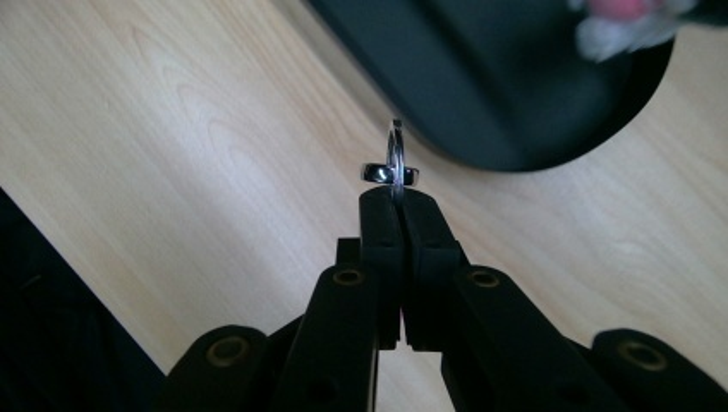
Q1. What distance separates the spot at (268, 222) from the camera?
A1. 239 millimetres

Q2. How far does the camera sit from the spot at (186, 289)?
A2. 246 millimetres

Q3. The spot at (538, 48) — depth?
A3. 221 millimetres

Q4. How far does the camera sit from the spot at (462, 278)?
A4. 73 millimetres

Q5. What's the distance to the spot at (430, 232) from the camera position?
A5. 83 millimetres

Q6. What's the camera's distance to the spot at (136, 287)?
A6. 247 millimetres

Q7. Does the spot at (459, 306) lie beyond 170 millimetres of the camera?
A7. no

